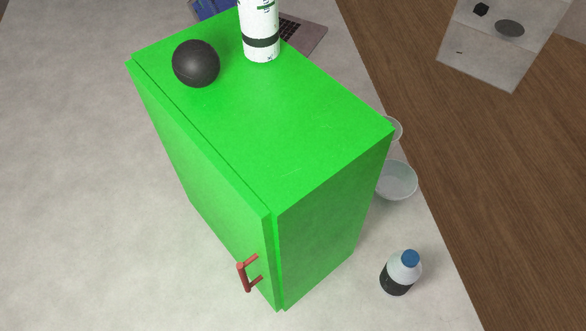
Along the viewing direction, how far away is the bottle @ (400, 273)? Tell me briefly.
It's 682 mm away.
How far is the ball @ (195, 63) to the point at (375, 269)? Tell me briefly.
The distance is about 568 mm.
Can you tell how far the point at (375, 269) is from the camera? Tell me briefly.
Maybe 804 mm.
Where along the depth axis is the point at (90, 25), counting from the camera? Tell me briefly.
Maybe 1293 mm.
